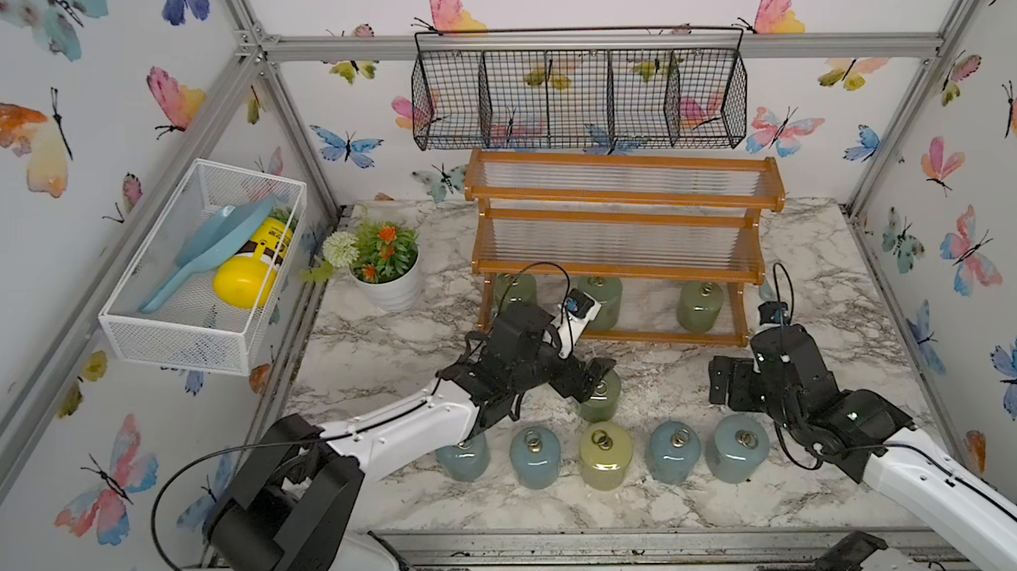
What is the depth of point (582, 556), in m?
0.817
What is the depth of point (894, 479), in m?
0.516
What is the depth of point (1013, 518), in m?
0.459
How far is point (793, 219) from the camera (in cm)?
122.3
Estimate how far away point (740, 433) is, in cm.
81.1
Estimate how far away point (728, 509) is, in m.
0.835
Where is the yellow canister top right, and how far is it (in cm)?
(606, 450), 80.5 cm
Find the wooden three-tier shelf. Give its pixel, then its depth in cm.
(668, 248), 116.5 cm
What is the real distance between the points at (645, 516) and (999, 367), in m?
0.599
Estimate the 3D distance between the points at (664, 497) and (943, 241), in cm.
67.4
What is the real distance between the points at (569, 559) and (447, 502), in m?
0.204
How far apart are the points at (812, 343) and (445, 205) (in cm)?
87.2
